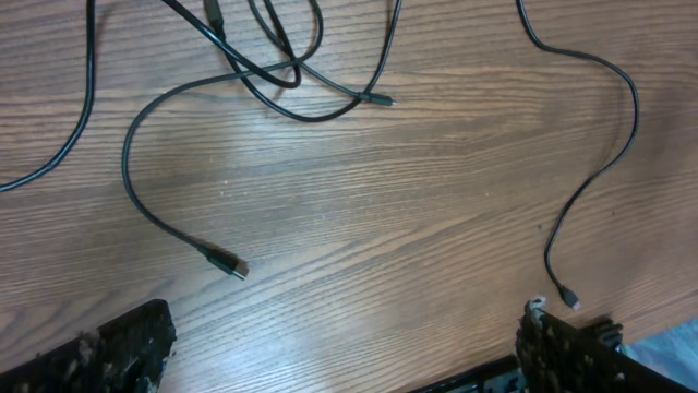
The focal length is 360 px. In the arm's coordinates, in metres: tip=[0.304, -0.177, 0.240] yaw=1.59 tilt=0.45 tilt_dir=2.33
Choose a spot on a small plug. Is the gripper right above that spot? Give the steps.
Small plug: pixel (224, 260)
Spot straight below the gripper: (258, 191)
Offset right in the picture ~ -0.033 m
Offset up in the picture ~ -0.060 m
Picture right, in the arm's axes = (cos(yaw), sin(yaw)) = (cos(1.59), sin(1.59)) = (-0.019, 1.000)
Picture up, in the arm's axes = (-sin(yaw), cos(yaw)) = (-1.000, -0.019)
Move = offset right * picture right + offset up * picture up = -0.033 * (-0.019, 1.000) + (-0.060) * (-1.000, -0.019) = (0.061, -0.032) m
New position = tip + move = (0.304, -0.177) + (0.061, -0.032) = (0.365, -0.209) m
Length of the move = sqrt(0.061**2 + (-0.032)**2) = 0.069 m
Lined up (within 0.02 m)? 0.069 >= 0.02, so no
